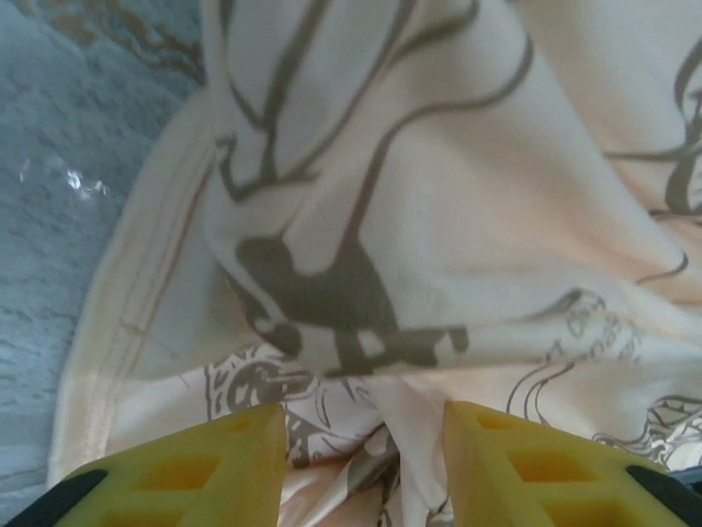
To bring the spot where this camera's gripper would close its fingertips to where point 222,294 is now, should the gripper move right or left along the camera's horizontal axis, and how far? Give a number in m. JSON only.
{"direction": "left", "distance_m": 0.031}

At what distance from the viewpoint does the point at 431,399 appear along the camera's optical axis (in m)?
0.11

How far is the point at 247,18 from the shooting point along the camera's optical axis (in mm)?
64

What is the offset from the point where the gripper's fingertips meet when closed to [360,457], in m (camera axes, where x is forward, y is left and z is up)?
(0.036, 0.000, -0.023)

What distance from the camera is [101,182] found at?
76 millimetres

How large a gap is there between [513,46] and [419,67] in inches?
0.64

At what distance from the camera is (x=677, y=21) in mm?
80

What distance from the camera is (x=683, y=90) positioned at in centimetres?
8.8

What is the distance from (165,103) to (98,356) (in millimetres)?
61

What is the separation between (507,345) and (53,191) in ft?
0.31

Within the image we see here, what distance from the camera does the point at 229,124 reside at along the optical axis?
7.3 cm

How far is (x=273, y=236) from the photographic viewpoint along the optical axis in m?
0.08

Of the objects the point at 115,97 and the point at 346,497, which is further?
the point at 346,497

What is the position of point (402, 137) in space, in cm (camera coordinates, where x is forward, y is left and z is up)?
(7.6, -0.8, 2.2)

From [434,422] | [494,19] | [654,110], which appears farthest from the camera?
[434,422]

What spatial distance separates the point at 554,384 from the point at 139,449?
0.363 feet

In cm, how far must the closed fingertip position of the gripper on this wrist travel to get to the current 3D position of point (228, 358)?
3.7

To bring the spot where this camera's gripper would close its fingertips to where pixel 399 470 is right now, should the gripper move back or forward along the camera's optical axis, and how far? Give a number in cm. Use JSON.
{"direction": "forward", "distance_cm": 3.1}

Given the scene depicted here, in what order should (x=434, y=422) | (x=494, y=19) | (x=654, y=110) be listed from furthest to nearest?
1. (x=434, y=422)
2. (x=654, y=110)
3. (x=494, y=19)

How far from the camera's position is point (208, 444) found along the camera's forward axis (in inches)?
2.83

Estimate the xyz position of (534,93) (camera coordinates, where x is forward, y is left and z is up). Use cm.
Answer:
(7.6, -3.2, 3.0)

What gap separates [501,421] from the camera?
7.9cm

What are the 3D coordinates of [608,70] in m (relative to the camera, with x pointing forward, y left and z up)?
(0.080, -0.047, 0.036)

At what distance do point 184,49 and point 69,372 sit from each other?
7.7 centimetres

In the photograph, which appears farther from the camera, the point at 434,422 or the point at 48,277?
the point at 434,422

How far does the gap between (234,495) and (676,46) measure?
0.11 metres

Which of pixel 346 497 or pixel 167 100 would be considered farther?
pixel 346 497
